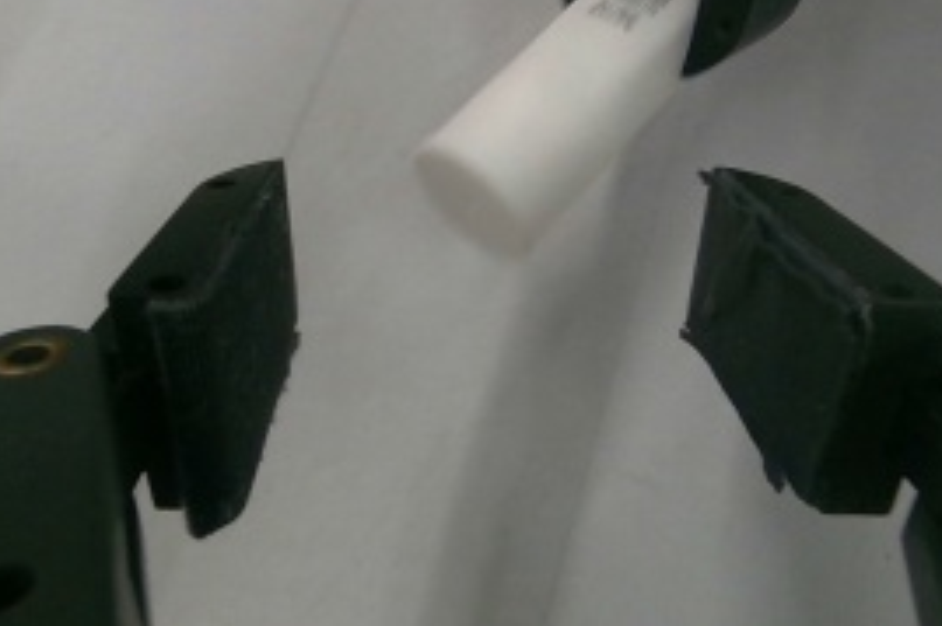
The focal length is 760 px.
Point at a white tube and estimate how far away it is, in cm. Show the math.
Position in the image: (565, 106)
Opposite edges: (561, 18), (653, 110)
Apparent span = √((653 − 561)² + (110 − 18)²) = 130 px
True span ≈ 2.2 cm
Distance from the camera = focal length × true span / apparent span = 760 × 2.2 / 130 = 12.9 cm
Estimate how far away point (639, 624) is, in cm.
14.1
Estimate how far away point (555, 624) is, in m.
0.14
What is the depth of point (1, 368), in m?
0.07
